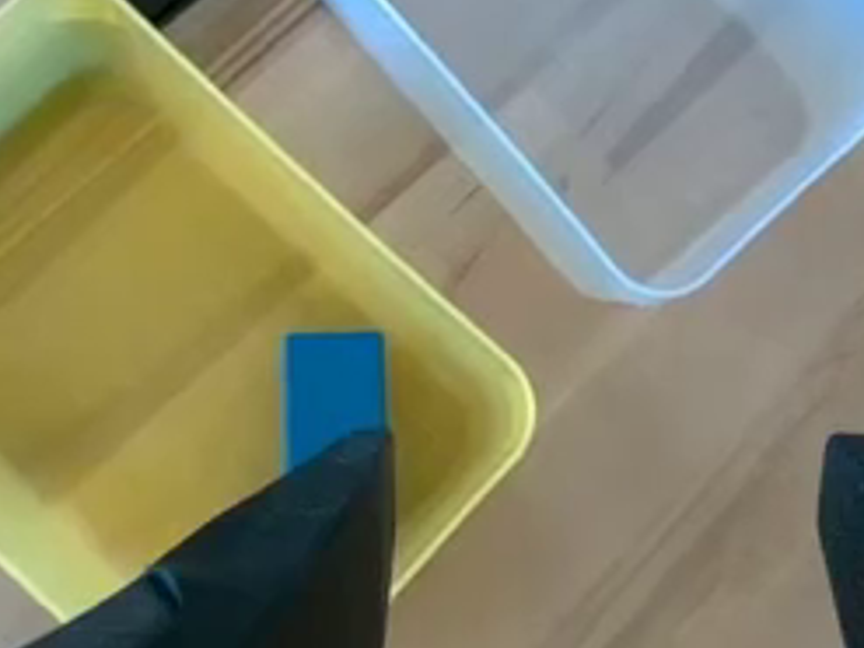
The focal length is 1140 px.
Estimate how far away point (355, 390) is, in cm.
33.3
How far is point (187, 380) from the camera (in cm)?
35.5
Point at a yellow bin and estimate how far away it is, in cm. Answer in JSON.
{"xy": [33, 281], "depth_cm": 35.2}
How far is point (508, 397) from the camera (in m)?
0.331
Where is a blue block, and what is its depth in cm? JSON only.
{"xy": [334, 359], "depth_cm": 33.4}
